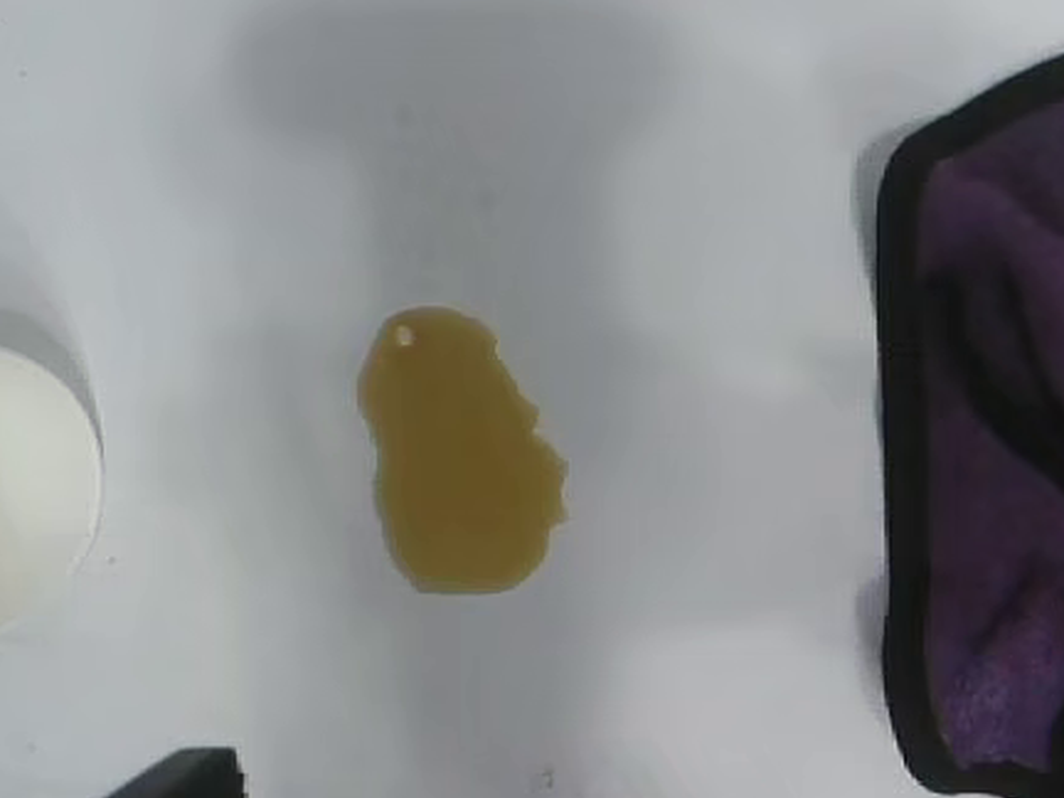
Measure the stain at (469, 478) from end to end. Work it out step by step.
Real size: about 7.0 cm
Opposite edges: (443, 309), (487, 591)
Apparent size = sqrt((487 - 443)^2 + (591 - 309)^2) = 285 px
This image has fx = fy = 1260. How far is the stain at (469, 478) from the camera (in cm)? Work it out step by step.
Distance = focal length * real size / apparent size = 1260 * 7.0 / 285 = 30.9 cm
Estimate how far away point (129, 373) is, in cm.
33.7
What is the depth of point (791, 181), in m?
0.287
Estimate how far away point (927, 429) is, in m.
0.277
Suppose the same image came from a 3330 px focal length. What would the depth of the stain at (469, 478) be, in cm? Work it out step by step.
Distance = focal length * real size / apparent size = 3330 * 7.0 / 285 = 81.8 cm
